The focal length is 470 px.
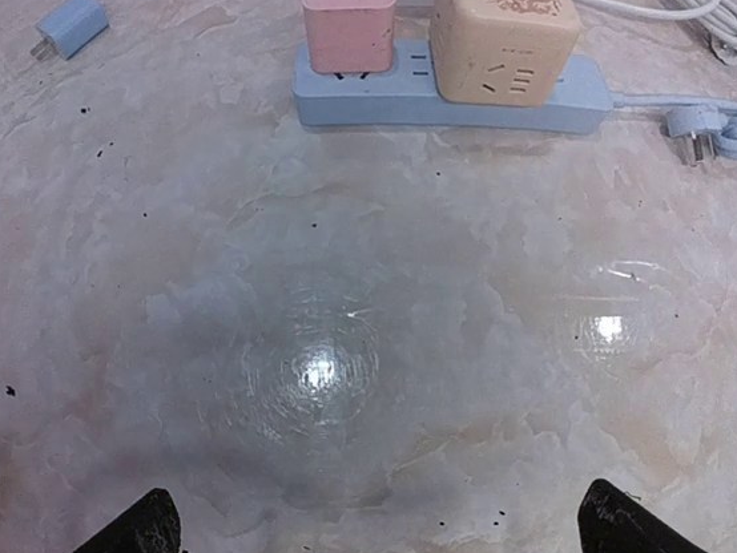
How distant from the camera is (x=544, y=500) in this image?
7.08 inches

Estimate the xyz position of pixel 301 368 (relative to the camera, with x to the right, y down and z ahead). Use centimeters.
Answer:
(-2.9, 4.0, 19.9)

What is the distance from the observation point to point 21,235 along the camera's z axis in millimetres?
218

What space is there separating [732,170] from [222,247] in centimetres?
32.3

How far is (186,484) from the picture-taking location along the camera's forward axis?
0.587 feet

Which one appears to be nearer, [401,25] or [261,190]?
[261,190]

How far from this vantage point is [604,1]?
27.8cm

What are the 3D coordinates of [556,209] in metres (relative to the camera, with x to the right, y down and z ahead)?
(0.098, -0.035, 0.229)

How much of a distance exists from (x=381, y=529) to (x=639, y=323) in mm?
158

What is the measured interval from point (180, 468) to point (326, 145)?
0.567 ft

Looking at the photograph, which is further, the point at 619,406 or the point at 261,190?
the point at 261,190

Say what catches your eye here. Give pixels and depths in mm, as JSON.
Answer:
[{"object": "beige cube", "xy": [506, 31], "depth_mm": 167}, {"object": "blue charger", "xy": [73, 25], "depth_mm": 249}, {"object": "pink adapter", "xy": [349, 24], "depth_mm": 192}]

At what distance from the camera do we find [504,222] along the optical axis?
22.6 cm

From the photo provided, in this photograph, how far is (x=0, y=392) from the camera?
0.187 meters

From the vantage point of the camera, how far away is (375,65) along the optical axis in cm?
21.7

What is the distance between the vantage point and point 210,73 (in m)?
0.257

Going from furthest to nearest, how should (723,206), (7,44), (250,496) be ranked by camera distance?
(7,44) > (723,206) > (250,496)

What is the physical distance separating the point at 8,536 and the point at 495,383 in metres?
0.254
